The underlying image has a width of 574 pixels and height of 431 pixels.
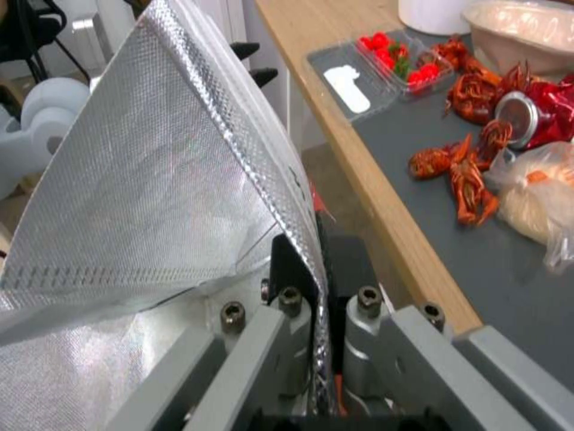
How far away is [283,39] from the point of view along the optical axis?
2.128 ft

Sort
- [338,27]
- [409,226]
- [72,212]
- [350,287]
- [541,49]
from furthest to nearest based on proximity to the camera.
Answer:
[338,27]
[541,49]
[409,226]
[72,212]
[350,287]

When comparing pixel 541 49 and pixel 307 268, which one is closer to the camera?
pixel 307 268

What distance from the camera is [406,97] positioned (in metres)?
0.466

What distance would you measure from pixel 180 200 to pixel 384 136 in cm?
34.8

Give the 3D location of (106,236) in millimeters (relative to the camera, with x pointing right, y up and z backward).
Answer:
(-86, -8, -136)

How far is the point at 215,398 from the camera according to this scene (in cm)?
6.1

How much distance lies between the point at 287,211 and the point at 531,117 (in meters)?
0.409

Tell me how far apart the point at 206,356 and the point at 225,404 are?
1.8 centimetres

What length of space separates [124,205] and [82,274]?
0.104 ft

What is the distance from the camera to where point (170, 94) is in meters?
0.118

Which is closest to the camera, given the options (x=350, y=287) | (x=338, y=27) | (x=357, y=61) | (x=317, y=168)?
(x=350, y=287)

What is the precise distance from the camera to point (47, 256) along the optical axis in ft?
0.402

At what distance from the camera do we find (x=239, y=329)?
0.089 metres

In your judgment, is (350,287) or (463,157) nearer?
(350,287)

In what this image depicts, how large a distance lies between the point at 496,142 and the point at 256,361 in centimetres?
41.6

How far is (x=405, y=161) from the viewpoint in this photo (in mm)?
393

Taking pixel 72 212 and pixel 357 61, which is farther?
pixel 357 61

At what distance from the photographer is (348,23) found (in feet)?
2.235

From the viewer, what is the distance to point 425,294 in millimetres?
280

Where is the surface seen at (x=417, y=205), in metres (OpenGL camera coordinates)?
(0.154, 0.009, -0.347)

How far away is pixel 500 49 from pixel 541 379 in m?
0.520

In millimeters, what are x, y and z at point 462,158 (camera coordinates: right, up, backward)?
(217, 52, -361)
